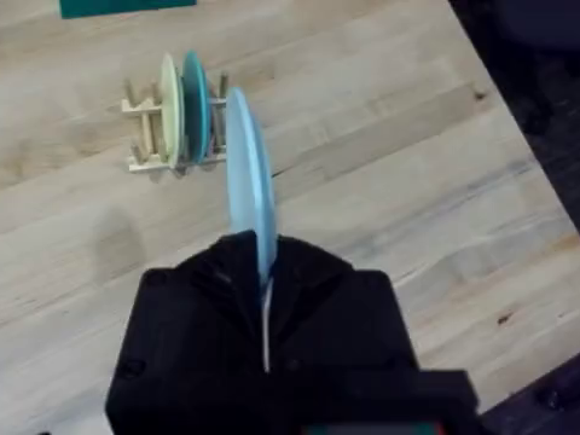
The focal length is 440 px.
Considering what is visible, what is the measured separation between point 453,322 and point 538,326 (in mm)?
109

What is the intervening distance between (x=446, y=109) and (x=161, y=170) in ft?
1.212

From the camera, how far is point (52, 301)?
17.58 inches

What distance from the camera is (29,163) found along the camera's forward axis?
0.466 m

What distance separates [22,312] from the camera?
439mm

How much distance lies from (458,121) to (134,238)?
1.405ft

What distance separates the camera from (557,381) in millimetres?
1542

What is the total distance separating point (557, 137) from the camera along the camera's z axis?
1723mm

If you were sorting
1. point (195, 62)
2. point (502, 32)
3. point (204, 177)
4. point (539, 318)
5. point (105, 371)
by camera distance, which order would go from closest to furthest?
1. point (195, 62)
2. point (105, 371)
3. point (204, 177)
4. point (539, 318)
5. point (502, 32)

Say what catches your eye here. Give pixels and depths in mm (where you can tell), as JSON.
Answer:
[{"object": "cream plate", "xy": [168, 102]}, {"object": "pale sky-blue plate", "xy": [249, 170]}, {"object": "teal plate", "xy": [196, 102], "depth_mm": 406}]

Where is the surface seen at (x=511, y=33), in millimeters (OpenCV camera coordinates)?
(530, -443, 1092)

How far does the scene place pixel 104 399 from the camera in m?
0.440

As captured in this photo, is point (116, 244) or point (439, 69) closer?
point (116, 244)

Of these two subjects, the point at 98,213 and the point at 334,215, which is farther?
the point at 334,215

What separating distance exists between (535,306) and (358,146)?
0.288 m

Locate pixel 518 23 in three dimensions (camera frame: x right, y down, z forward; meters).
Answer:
(0.546, -0.465, 1.088)

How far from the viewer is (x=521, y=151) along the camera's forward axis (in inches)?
23.40

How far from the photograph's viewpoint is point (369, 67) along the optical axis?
573 mm
